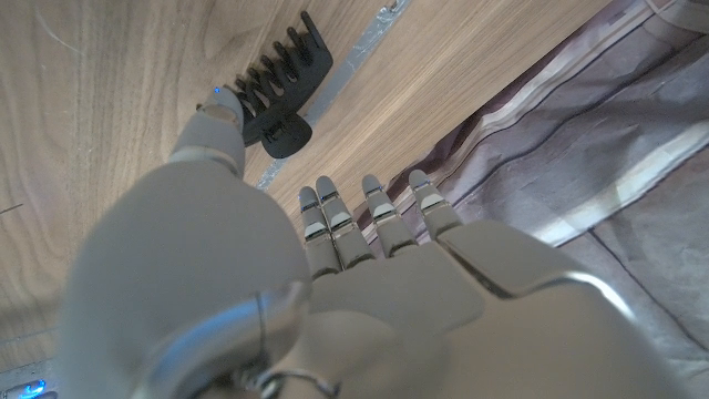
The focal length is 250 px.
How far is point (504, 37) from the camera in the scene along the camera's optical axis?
26.8cm

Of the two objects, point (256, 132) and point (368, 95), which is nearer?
point (256, 132)

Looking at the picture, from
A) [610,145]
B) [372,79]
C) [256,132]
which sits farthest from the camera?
[610,145]

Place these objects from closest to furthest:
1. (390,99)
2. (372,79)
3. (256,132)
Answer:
(256,132) → (372,79) → (390,99)

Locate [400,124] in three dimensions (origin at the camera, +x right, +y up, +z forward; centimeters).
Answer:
(6.9, 9.9, 33.2)

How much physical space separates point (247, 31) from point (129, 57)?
6.8 centimetres

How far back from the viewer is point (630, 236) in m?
0.295

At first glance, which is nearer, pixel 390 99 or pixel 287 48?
pixel 287 48

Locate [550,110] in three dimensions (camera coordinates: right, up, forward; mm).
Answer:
(288, 125, 355)

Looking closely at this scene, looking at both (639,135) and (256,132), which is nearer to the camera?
(256,132)

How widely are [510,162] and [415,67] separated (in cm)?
21.8

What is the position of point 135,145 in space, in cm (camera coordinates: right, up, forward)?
(-16.6, 4.2, 19.3)

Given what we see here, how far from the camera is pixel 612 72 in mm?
306

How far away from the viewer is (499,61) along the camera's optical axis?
302mm

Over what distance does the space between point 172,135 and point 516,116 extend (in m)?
0.449

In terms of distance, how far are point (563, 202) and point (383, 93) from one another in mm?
276

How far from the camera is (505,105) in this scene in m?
0.390

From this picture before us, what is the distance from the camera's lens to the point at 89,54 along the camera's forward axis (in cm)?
13.5

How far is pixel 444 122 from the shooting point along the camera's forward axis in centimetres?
38.1

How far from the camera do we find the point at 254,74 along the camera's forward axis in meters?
0.176

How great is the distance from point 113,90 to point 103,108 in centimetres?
1.6

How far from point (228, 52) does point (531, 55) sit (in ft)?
1.203

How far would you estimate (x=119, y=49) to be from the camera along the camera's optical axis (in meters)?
0.138
